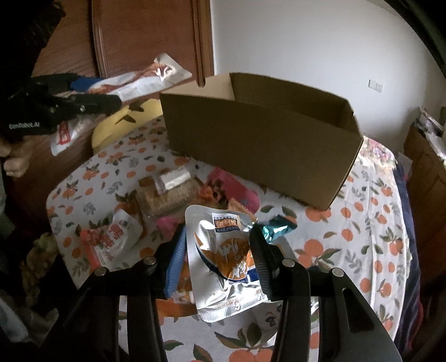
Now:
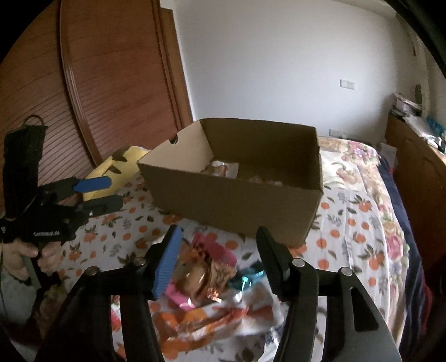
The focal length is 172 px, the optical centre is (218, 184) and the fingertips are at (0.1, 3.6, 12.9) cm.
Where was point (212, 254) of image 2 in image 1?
[230, 196]
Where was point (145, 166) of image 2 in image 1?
[168, 95]
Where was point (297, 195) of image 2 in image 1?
[336, 137]
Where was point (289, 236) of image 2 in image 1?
[317, 193]
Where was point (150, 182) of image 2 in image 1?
[169, 116]
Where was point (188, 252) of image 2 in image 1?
[200, 193]
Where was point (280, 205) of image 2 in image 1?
[316, 145]
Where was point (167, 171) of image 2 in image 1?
[193, 96]
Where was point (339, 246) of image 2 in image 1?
[363, 220]
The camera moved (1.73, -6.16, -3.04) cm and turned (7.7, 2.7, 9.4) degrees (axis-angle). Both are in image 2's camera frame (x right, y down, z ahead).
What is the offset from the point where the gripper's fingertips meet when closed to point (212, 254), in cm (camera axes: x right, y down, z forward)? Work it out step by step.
In image 1: (230, 196)
Lens distortion: too large to triangulate
Depth: about 23.4 cm
Right of the camera: about -0.8 cm
Down from the camera: about 10.2 cm
Offset = (right, down, depth) - fingertips = (-0.8, 10.2, 23.4) - (0.1, 3.6, 12.9) = (-0.9, 6.6, 10.5) cm
Would closing now pinch that exact spot? no
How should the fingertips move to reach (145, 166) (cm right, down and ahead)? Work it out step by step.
In image 1: (168, 95)
Lens distortion: too large to triangulate
Depth: about 28.4 cm
Right of the camera: about -13.0 cm
Down from the camera: about -3.2 cm
Offset = (right, down, depth) - fingertips = (-13.0, -3.2, 28.4) - (0.1, 3.6, 12.9) = (-13.1, -6.8, 15.5) cm
Would closing now pinch that exact spot? no
